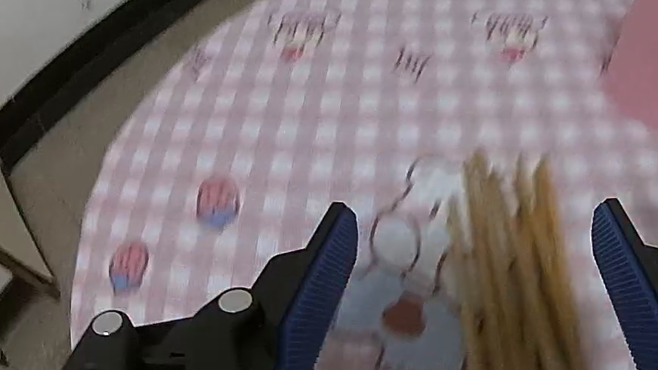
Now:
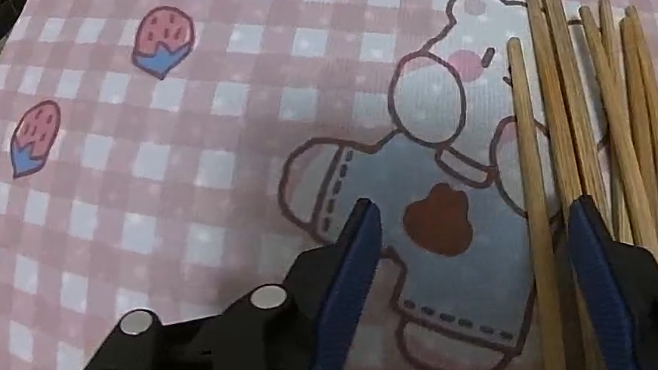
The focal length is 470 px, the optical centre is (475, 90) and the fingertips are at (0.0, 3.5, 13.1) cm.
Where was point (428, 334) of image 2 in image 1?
out of view
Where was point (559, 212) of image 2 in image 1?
[482, 309]
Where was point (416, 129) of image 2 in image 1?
[388, 261]
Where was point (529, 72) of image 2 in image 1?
[463, 216]
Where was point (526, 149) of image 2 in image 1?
[459, 269]
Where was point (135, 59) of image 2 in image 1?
[199, 216]
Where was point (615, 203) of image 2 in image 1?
[521, 307]
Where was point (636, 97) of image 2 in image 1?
[541, 227]
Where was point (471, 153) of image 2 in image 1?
[423, 275]
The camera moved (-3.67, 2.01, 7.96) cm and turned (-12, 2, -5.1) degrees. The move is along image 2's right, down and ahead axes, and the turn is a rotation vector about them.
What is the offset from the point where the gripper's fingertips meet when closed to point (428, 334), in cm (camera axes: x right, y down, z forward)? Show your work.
In image 1: out of view, so can't triangulate
Estimated depth ≈ 11.5 cm
Right of the camera ≈ -1.3 cm
Down from the camera ≈ 6.7 cm
From the fingertips = (right, down, depth) − fingertips = (-1.3, 6.7, 11.5) − (0.0, 3.5, 13.1) = (-1.3, 3.2, -1.6) cm
Between the fingers? no
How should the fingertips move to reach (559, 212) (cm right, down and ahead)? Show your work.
In image 1: (482, 309)
Lens distortion: significant, but it mostly cancels in the depth
With the camera's turn undone = (482, 309) rotated by (12, -2, 5.1) degrees = (452, 198)
Disparity in x = 452 − 559 = -107 px
Pixels from centre = 452 − 475 = -23 px
Depth = (focal length × move right − pixels from centre × move ahead) ÷ disparity = (470 × (-3.67) − (-23) × 7.96) ÷ (-107) = (-1724.9 − (-183.08)) ÷ (-107) = -1541.82 ÷ (-107) = 14.4 cm
Right of the camera ≈ 2.7 cm
Down from the camera ≈ 3.9 cm
From the fingertips = (right, down, depth) − fingertips = (2.7, 3.9, 14.4) − (0.0, 3.5, 13.1) = (2.7, 0.4, 1.3) cm
Between the fingers? maybe
